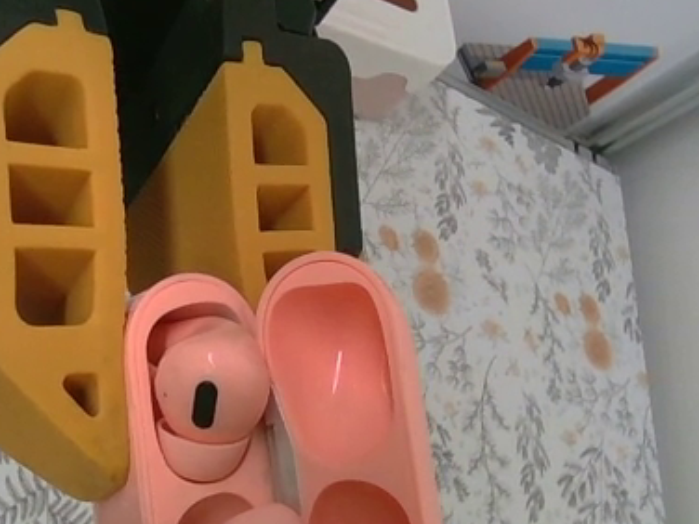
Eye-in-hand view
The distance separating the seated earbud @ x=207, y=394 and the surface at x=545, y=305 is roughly 62.6 cm.
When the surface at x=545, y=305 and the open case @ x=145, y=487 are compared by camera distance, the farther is the surface at x=545, y=305.
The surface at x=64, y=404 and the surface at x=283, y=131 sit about 5.7 cm from each other.
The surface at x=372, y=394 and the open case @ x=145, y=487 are 3.3 cm apart.
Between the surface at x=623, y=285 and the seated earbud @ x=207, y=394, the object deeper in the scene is the surface at x=623, y=285.
